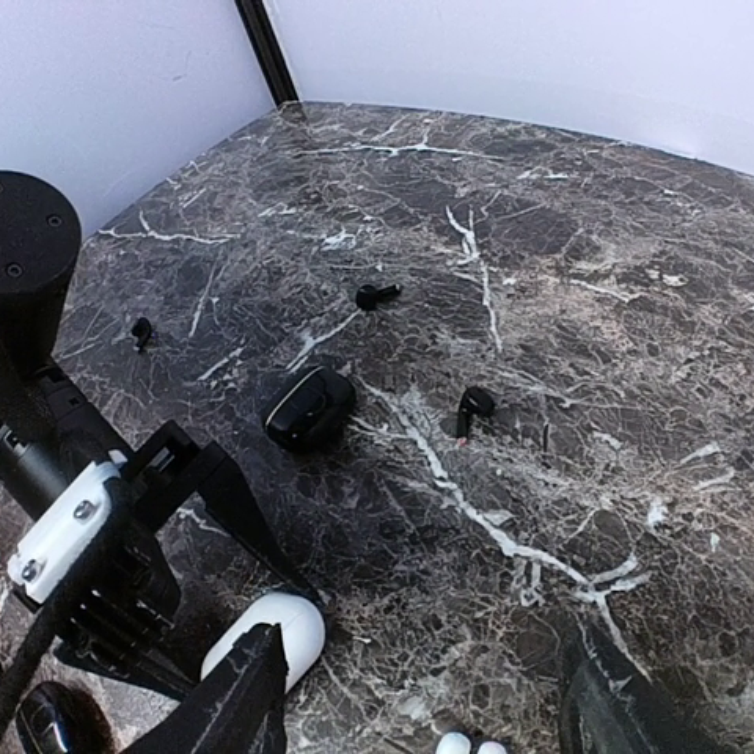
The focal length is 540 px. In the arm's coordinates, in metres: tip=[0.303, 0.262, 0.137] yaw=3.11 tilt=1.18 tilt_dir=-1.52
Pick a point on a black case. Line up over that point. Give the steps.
Black case: pixel (307, 412)
Where the gripper would land: (488, 715)
Offset right in the image ≈ -0.085 m
Offset up in the image ≈ 0.153 m
Image right, in the arm's axes = (cos(yaw), sin(yaw)) = (cos(3.11), sin(3.11)) = (-1.000, 0.032)
Image up, in the arm's axes = (-sin(yaw), cos(yaw)) = (-0.032, -1.000)
Move = offset right × image right + offset up × image up = -0.085 × (-1.000, 0.032) + 0.153 × (-0.032, -1.000) = (0.080, -0.156) m
Target = tip + move = (0.303, 0.262) + (0.080, -0.156) = (0.383, 0.106) m
Distance to move = √(0.080² + (-0.156)²) = 0.175 m
Lined up before moving (within 0.02 m)? 0.175 ≥ 0.02, so no
